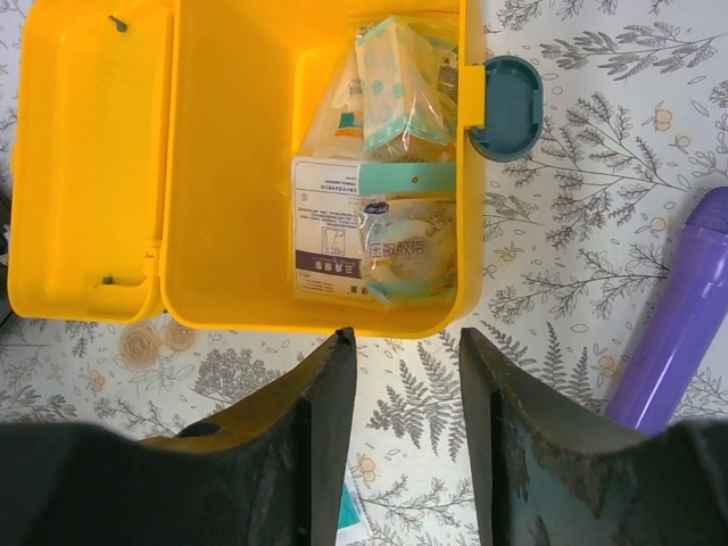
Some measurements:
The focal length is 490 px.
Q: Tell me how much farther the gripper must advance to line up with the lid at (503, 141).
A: Approx. 4.5 in
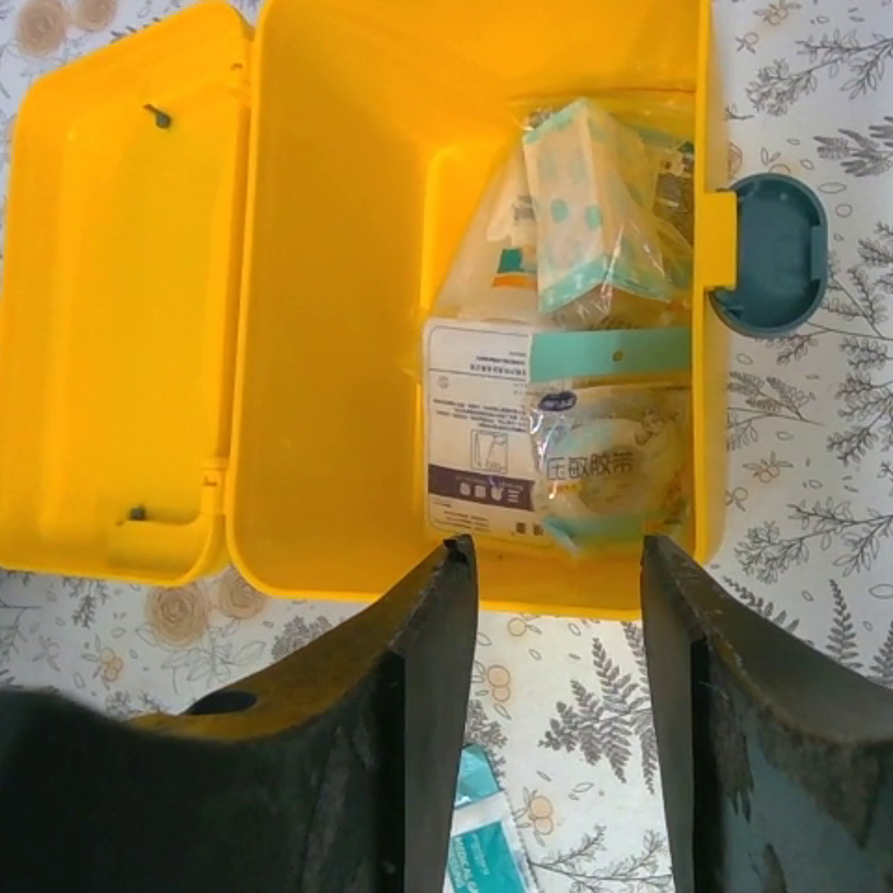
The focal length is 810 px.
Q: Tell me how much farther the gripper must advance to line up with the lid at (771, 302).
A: Approx. 4.2 in
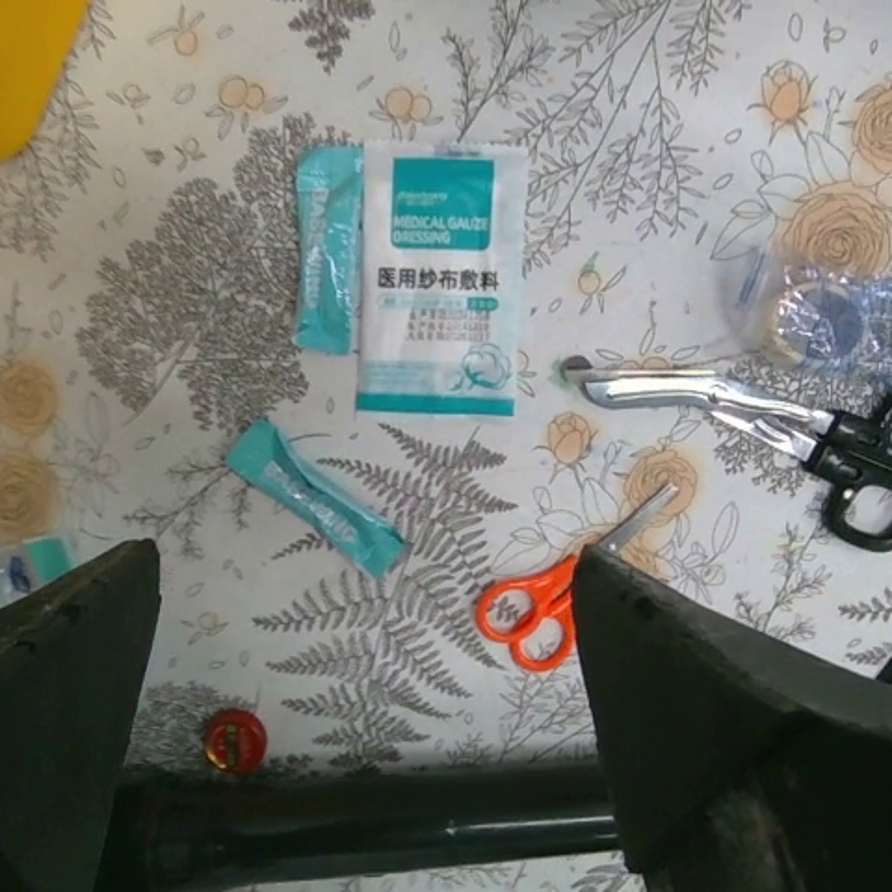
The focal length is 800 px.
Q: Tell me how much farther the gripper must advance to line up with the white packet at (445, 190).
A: Approx. 6.9 in
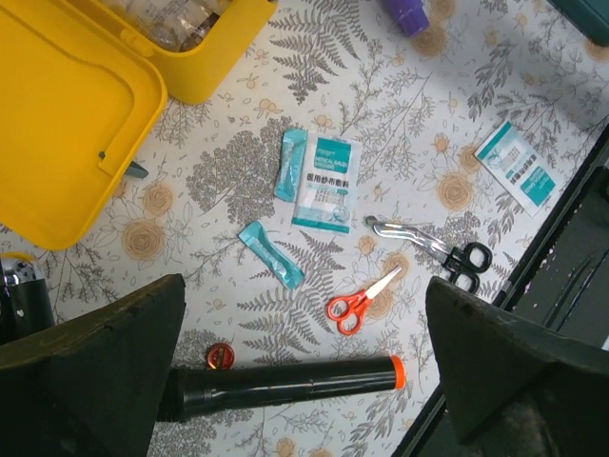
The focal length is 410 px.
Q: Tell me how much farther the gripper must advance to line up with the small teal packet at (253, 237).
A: Approx. 6.9 in
